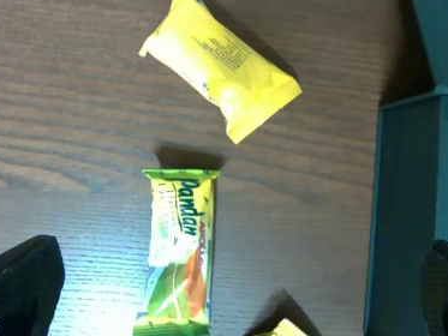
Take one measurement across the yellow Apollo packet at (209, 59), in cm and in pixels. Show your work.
Real size ≈ 10.2 cm
Opposite edges: (165, 19), (269, 115)
Size in the image = √((269 - 165)² + (115 - 19)²) = 142 px
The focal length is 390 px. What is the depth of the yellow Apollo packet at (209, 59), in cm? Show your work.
Depth = focal length × real size / size in the image = 390 × 10.2 / 142 = 28.0 cm
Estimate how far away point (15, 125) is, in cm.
29.2
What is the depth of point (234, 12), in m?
0.312
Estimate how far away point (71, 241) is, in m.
0.289
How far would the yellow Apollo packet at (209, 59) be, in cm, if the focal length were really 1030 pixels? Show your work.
Depth = focal length × real size / size in the image = 1030 × 10.2 / 142 = 74.0 cm
